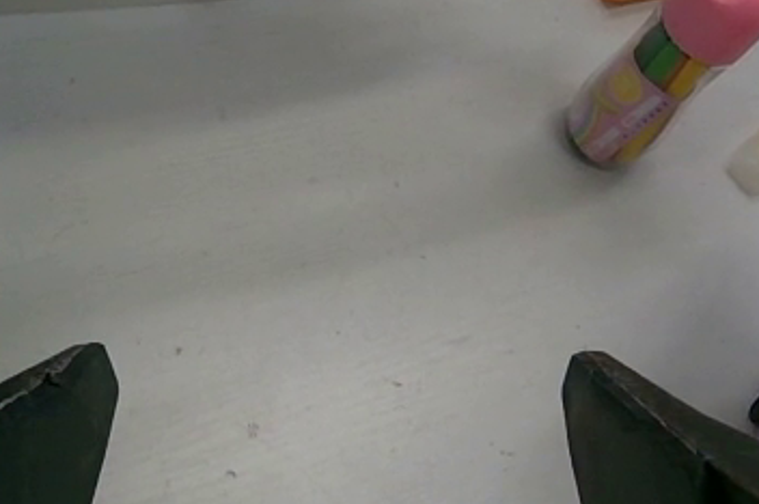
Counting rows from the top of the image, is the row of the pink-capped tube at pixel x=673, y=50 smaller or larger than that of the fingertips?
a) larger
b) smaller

b

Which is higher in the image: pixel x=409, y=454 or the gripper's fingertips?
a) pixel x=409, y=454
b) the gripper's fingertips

b

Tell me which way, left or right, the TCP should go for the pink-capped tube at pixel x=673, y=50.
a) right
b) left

a

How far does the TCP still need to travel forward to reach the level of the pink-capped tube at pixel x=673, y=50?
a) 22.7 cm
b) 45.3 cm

a

